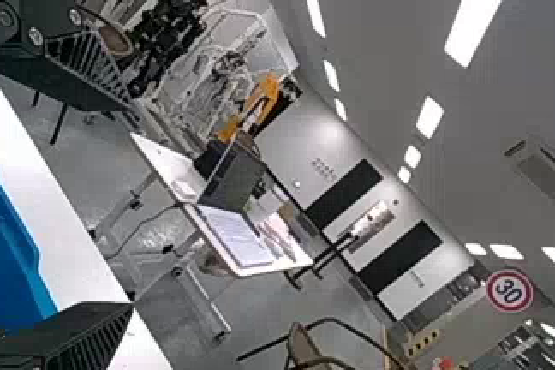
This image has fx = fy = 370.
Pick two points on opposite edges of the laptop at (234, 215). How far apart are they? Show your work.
Physical size ~ 35.8 cm
Edge pixels: (227, 149), (240, 266)
Size in pixels = sqrt((240 - 227)**2 + (266 - 149)**2) = 118 px
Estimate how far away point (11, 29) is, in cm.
10.5
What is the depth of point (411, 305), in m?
8.421
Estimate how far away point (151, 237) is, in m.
2.519
